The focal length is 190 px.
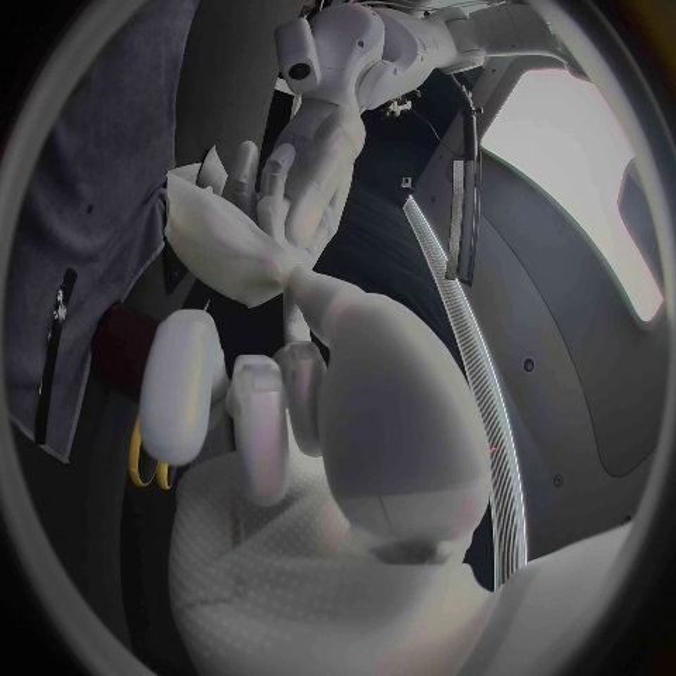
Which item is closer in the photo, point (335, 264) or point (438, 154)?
point (335, 264)

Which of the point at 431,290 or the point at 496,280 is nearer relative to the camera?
the point at 496,280

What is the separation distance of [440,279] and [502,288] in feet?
2.344

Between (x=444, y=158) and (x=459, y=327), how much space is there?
6.076ft

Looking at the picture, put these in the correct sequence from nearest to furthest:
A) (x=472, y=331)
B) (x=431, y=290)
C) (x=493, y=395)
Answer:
(x=493, y=395) → (x=472, y=331) → (x=431, y=290)

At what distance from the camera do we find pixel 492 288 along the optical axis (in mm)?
1240

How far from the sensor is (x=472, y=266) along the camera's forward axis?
1.654 feet

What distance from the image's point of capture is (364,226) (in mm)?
1968

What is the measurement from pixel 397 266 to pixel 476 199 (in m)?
1.341

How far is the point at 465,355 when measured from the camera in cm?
134.8

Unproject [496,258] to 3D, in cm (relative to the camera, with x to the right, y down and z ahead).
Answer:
(137.0, -53.6, 119.1)

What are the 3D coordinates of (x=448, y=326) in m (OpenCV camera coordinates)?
(1.066, -0.088, 1.566)

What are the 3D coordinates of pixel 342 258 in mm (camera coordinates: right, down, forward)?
(79, -538, 1541)

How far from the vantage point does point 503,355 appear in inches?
43.25

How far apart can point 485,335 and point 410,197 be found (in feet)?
7.504

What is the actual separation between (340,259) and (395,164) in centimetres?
217.0

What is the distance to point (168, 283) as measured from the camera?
0.249 meters

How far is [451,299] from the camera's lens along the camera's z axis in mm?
1626

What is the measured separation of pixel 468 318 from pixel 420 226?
1362mm

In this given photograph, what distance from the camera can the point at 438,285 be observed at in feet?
5.932

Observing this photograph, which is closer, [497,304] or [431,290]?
[497,304]

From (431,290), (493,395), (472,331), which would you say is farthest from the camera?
(431,290)

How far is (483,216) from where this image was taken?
1278 mm
